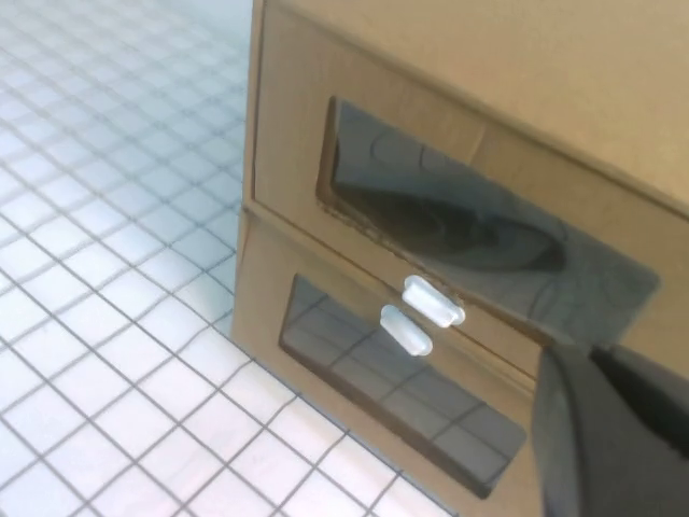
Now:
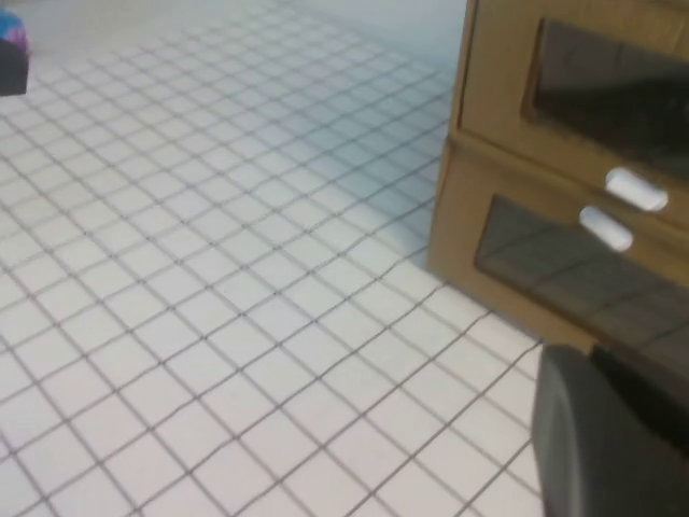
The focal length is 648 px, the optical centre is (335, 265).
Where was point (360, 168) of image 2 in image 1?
[168, 201]
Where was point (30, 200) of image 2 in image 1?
out of view
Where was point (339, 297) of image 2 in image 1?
[122, 382]
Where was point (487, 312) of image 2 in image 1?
[293, 397]
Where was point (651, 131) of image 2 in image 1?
[451, 242]
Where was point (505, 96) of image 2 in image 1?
[298, 175]
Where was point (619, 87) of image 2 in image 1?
[416, 189]
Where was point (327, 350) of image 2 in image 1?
[98, 459]
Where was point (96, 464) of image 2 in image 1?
out of view
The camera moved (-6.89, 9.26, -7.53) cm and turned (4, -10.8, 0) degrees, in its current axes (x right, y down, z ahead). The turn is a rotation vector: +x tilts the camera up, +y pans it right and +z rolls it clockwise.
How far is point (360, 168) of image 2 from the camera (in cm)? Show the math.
In image 1: (168, 201)
Lens distortion: small
Corrected for the turn = (168, 201) rotated by (-4, 10.8, 0) degrees = (294, 248)
Parallax in y = 248 - 168 = 80 px
Pixels from centre = 248 - 265 = -17 px
Depth = (focal length × move down - pixels from centre × move ahead) / parallax = (648 × 9.26 - (-17) × (-7.53)) / 80 = (6000.48 - 128.01) / 80 = 5872.47 / 80 = 73.4 cm
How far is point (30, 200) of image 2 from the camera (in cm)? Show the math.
In image 1: out of view, so can't triangulate
Depth ≈ 68.5 cm
